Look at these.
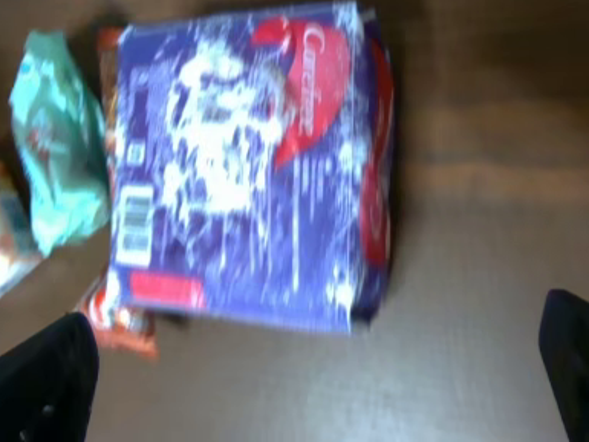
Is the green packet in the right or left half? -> Left.
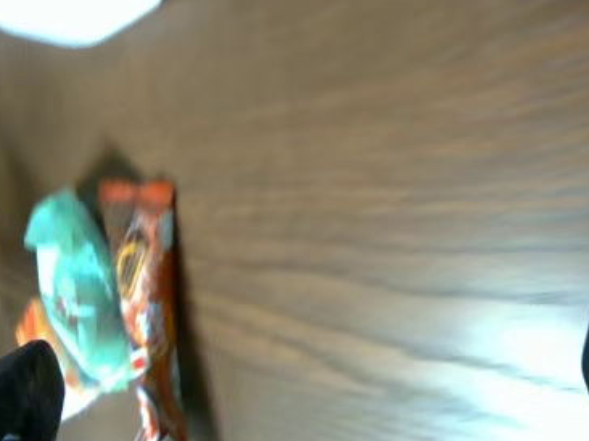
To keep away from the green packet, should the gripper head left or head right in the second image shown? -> Right.
